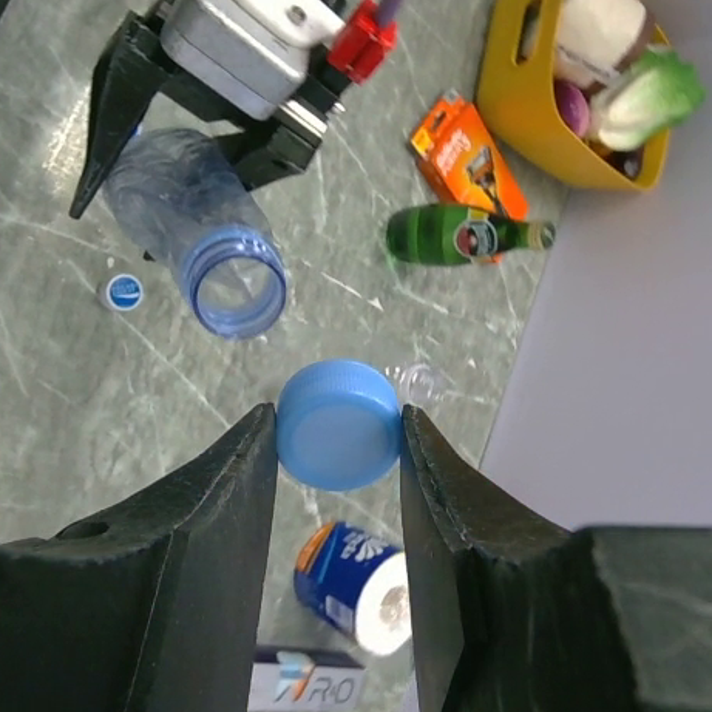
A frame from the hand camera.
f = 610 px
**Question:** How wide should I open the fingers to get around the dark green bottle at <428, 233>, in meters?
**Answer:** 0.054

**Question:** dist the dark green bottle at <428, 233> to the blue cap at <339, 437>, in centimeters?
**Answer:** 51.5

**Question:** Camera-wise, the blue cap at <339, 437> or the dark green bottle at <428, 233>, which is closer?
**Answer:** blue cap

